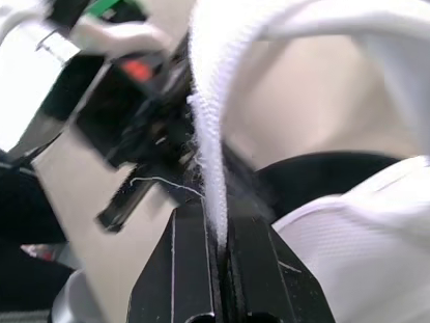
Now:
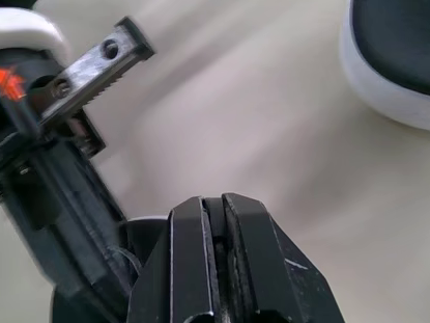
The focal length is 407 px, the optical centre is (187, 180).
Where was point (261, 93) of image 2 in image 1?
[327, 47]
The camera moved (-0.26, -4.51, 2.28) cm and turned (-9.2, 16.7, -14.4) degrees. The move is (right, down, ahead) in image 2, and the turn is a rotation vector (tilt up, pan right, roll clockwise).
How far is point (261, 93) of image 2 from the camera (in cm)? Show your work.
Same point in image 1: (327, 47)
Lens distortion: small
With the camera's turn undone = (327, 47) rotated by (9.2, -16.7, 14.4) degrees = (245, 7)
Disparity in y = 7 - 93 = -86 px
Pixels from centre = 7 - 180 = -173 px
Depth = (focal length * move down - pixels from centre * move ahead) / disparity = (407 * (-4.51) - (-173) * 2.28) / (-86) = (-1835.57 - (-394.44)) / (-86) = -1441.13 / (-86) = 16.8 cm
